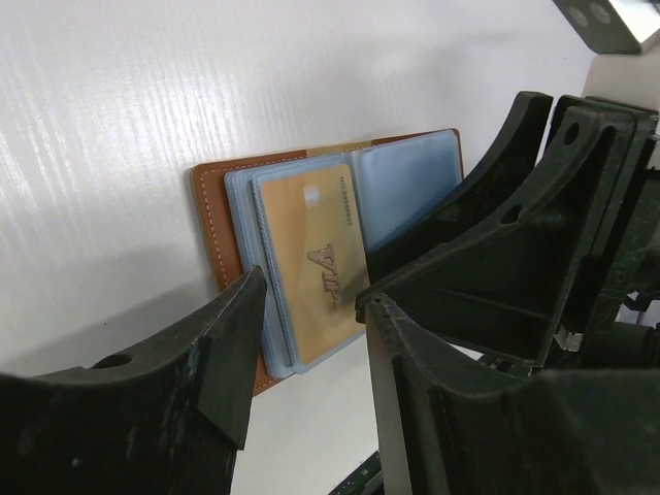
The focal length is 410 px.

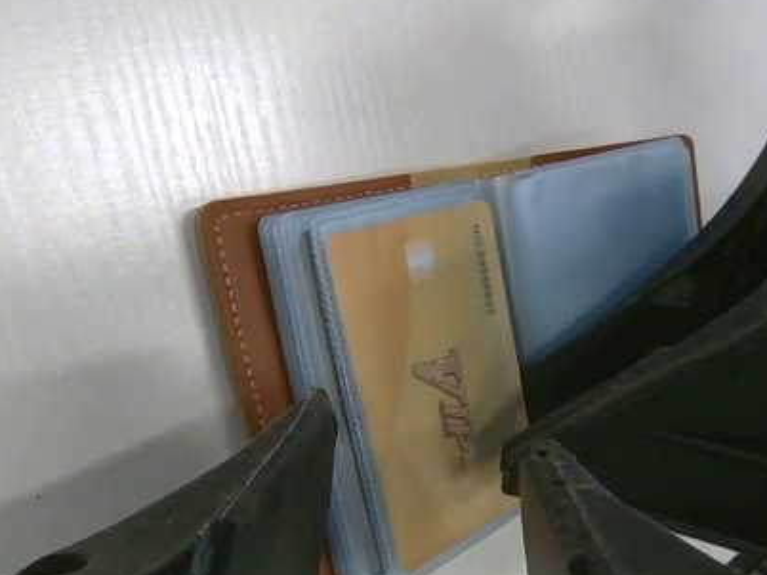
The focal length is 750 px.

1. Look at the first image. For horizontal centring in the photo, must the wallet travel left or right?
Right.
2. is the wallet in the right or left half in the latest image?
Left.
